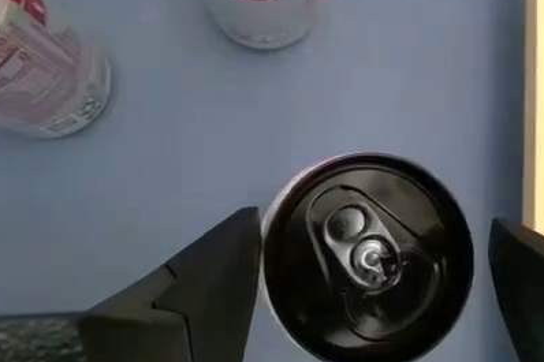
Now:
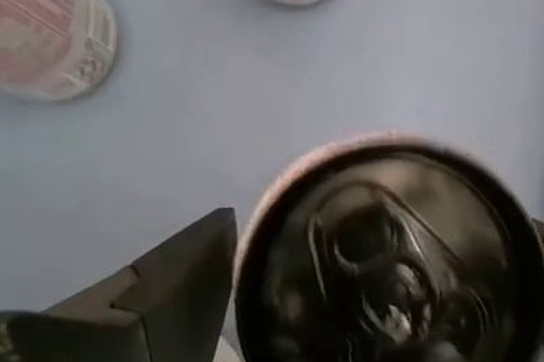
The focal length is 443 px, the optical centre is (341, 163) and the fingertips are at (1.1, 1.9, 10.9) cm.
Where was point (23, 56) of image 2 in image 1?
[41, 99]
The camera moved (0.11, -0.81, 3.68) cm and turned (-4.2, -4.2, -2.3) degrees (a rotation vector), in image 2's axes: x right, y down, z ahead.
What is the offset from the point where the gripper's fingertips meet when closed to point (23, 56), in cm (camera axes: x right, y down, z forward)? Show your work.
In image 1: (41, 99)
Lens distortion: small
With the camera's turn undone = (41, 99) rotated by (4.2, 4.2, 2.3) degrees = (86, 58)
Disparity in x = 86 − 23 = 63 px
Pixels from centre = 86 − 341 = -255 px
Depth = (focal length × move right − pixels from centre × move ahead) ÷ disparity = (443 × 0.11 − (-255) × 3.68) ÷ 63 = (48.73 − (-938.4)) ÷ 63 = 987.13 ÷ 63 = 15.7 cm
Right of the camera = (x − centre x) × depth ÷ focal length = (23 − 341) × 15.7 ÷ 443 = -11.3 cm
Down from the camera = (y − centre y) × depth ÷ focal length = (56 − 163) × 15.7 ÷ 443 = -3.8 cm
From the fingertips = (right, down, depth) − fingertips = (-11.3, -3.8, 15.7) − (1.1, 1.9, 10.9) = (-12.4, -5.7, 4.8) cm
Between the fingers? no
